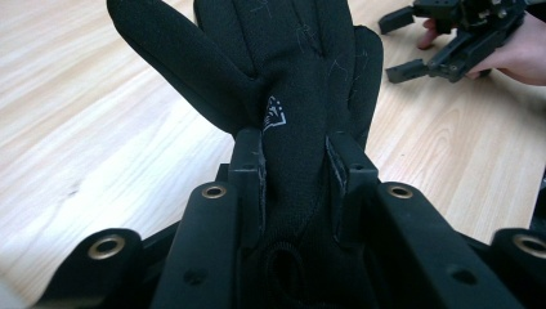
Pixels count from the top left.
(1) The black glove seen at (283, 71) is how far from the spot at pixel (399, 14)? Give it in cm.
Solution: About 31 cm
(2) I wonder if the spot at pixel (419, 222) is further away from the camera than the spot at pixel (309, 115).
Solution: No
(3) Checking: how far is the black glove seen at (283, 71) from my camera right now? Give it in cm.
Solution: About 11 cm
